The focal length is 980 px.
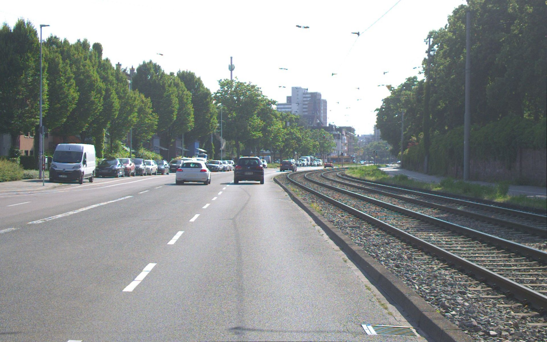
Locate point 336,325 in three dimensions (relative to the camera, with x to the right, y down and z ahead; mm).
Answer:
(592, 1445, 8973)

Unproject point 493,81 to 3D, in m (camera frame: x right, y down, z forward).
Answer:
(14.36, -5.52, 63.35)

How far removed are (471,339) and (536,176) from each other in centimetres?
4149

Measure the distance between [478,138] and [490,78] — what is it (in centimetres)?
648

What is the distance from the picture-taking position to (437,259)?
15.3m

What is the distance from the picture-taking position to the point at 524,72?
6522cm

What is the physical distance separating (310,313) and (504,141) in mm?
43222

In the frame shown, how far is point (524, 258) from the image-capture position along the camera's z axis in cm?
1611

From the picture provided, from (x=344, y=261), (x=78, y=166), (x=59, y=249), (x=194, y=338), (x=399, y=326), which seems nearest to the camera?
(x=194, y=338)

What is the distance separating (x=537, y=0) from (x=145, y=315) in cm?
4937

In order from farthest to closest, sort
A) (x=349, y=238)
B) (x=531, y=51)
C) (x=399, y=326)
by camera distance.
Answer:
(x=531, y=51), (x=349, y=238), (x=399, y=326)

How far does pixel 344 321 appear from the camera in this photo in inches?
372

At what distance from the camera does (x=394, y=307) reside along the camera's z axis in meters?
10.4

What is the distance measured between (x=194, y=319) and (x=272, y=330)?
94 cm

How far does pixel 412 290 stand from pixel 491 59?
177 feet

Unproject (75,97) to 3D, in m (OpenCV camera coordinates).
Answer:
(-14.18, -5.04, 70.47)

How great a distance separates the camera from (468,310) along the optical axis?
9786 millimetres

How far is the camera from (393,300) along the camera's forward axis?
10855 mm

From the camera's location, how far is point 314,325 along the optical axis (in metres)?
9.09

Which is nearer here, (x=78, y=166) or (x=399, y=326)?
(x=399, y=326)

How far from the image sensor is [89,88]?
78.5 meters

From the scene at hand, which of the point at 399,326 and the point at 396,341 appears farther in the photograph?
the point at 399,326

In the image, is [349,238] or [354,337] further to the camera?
[349,238]
